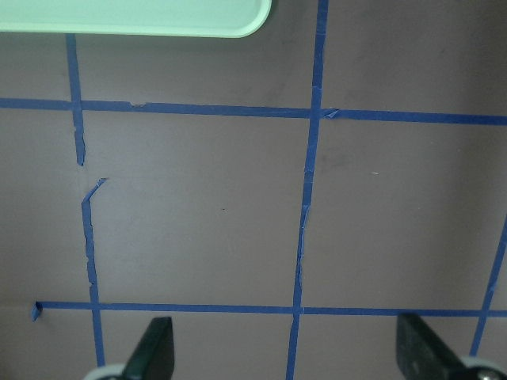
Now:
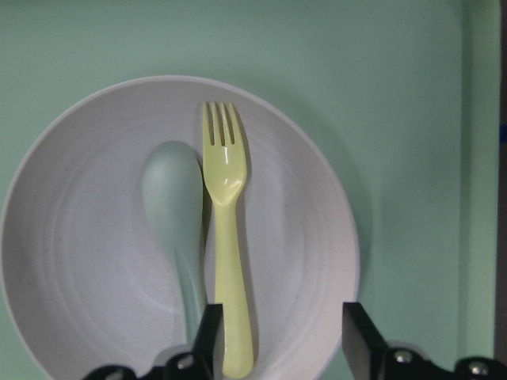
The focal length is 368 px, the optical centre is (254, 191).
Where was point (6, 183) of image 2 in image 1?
out of view
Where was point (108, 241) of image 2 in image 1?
out of view
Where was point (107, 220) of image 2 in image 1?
out of view
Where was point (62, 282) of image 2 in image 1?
out of view
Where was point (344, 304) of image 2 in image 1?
moved
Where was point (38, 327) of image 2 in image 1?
out of view
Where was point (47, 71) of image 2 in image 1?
out of view
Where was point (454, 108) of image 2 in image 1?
out of view
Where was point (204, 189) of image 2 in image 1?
out of view
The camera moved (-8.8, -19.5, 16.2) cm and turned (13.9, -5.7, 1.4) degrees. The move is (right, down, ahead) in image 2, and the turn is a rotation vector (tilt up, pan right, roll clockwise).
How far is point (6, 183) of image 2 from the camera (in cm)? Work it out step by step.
In image 1: out of view, so can't triangulate
Depth ~ 23.0 cm
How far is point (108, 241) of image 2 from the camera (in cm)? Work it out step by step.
In image 1: out of view, so can't triangulate
Depth ~ 22.4 cm
